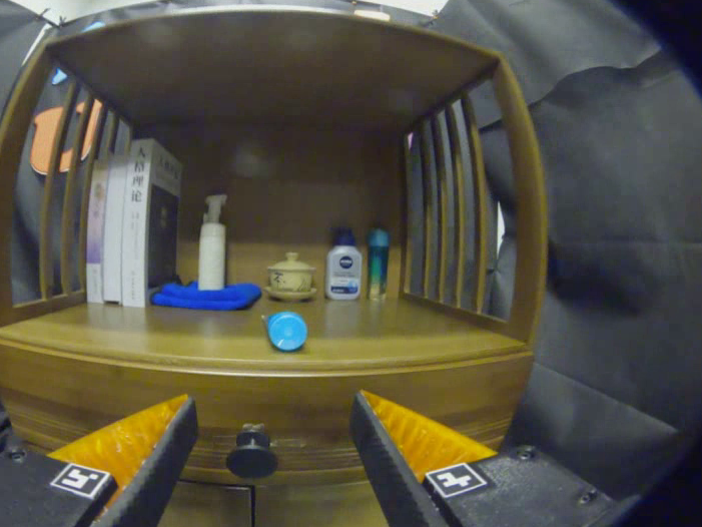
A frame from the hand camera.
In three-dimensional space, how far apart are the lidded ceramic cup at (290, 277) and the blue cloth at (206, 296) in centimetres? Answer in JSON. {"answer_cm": 14.1}
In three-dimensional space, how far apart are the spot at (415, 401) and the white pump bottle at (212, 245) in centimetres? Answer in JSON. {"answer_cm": 41.3}
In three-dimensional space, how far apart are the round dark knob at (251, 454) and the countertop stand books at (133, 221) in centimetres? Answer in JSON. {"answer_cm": 36.2}
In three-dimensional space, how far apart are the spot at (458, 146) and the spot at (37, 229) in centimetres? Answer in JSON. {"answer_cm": 114.7}
